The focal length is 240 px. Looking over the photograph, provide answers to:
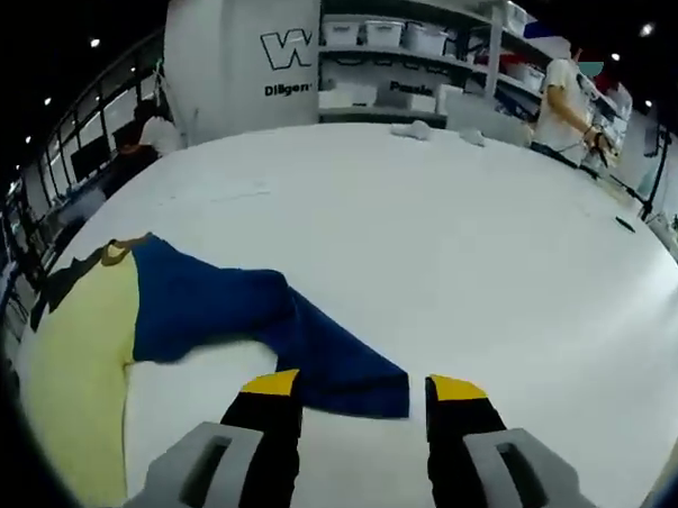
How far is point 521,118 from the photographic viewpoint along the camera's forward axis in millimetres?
1952

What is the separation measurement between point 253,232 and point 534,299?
0.323 m

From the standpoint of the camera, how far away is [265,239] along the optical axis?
26.1 centimetres

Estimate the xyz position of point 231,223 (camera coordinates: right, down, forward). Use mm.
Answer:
(-146, -43, 296)

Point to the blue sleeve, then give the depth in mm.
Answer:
(279, 328), 163 mm

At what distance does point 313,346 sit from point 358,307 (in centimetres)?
5.3

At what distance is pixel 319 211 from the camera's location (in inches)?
11.84

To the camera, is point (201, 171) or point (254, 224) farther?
point (201, 171)

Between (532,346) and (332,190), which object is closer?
(532,346)

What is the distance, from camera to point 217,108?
1925mm

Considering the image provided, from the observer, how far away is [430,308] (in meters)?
0.181

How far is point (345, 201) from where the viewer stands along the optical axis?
12.63 inches

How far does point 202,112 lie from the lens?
1851 millimetres

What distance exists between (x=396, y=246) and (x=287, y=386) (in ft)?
0.619

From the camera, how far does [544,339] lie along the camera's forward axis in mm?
140

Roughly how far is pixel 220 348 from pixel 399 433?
142mm

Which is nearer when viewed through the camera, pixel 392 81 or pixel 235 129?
pixel 392 81

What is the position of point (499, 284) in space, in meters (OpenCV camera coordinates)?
(0.158, 0.029, 0.194)
